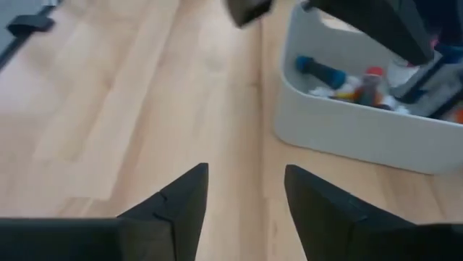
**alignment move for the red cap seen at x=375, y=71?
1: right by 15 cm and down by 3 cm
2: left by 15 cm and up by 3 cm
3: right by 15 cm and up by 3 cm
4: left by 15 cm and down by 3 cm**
3

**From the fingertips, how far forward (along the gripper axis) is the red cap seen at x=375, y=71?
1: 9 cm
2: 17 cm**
2

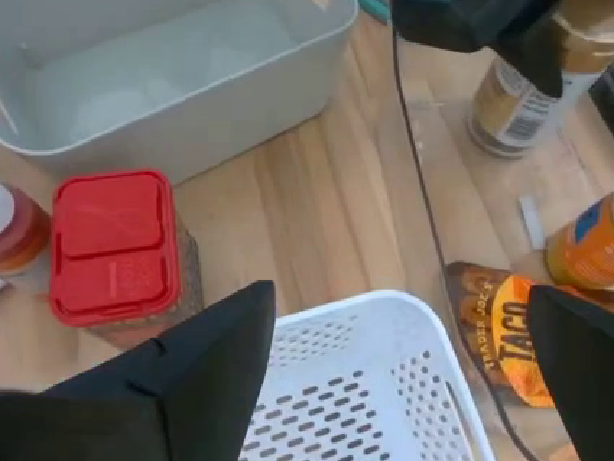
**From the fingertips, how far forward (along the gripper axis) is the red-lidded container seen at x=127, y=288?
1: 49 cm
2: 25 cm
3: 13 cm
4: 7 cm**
4

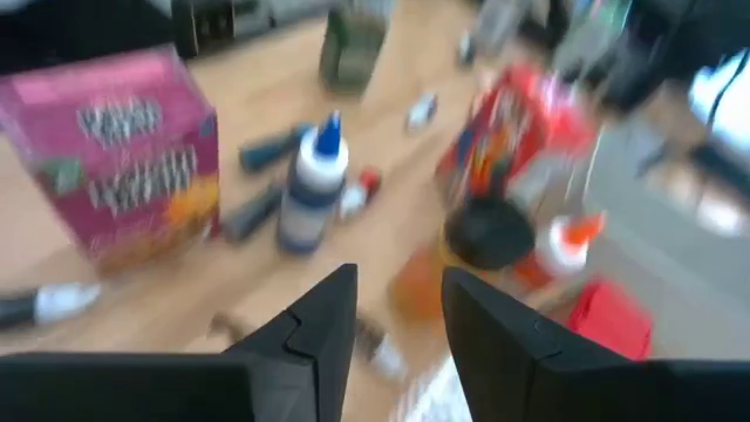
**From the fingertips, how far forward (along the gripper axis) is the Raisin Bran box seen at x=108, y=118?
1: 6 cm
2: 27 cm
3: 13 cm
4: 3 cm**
1

